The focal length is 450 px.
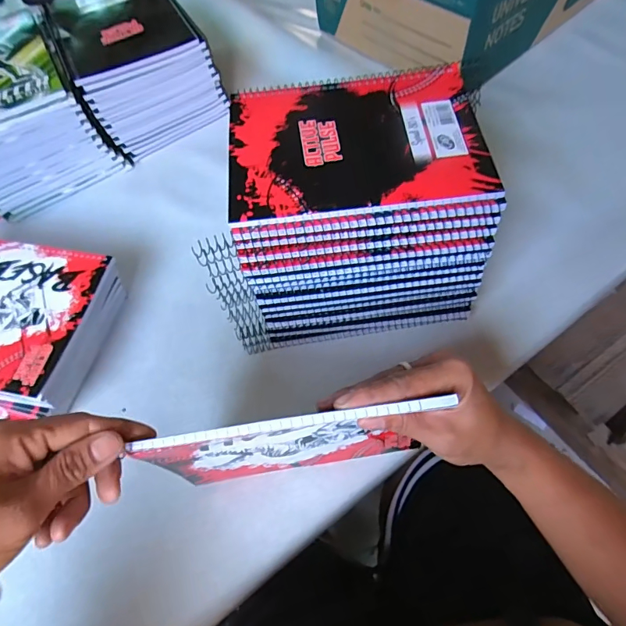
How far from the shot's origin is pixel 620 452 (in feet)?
3.245

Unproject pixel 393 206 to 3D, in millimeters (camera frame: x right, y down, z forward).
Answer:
(57, -76, 316)

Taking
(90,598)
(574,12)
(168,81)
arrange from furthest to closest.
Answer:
(574,12) → (168,81) → (90,598)

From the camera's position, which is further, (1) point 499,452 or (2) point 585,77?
(2) point 585,77

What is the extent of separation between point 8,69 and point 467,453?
2.029 feet

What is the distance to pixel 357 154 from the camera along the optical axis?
13.47 inches

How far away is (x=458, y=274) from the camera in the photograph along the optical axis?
375 millimetres

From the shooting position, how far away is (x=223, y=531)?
36.7 cm

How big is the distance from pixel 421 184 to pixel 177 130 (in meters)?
0.390

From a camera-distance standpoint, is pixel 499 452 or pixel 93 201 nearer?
pixel 499 452

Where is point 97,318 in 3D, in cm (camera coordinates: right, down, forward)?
(-20.7, 0.6, 42.7)

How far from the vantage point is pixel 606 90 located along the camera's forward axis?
1.864 feet

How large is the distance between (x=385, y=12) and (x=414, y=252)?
402 millimetres

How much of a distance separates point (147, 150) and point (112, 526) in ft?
1.454

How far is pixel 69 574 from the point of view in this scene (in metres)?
0.353

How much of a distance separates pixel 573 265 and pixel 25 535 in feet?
1.658

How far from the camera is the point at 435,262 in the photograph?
0.355 metres

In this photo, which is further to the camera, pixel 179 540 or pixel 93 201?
pixel 93 201

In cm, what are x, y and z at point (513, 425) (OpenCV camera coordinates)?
(13.3, 7.5, 29.4)

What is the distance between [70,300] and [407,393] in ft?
1.054

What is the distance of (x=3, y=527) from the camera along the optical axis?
20.5cm

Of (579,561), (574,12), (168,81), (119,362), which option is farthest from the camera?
(574,12)

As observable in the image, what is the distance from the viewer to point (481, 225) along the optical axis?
326 millimetres
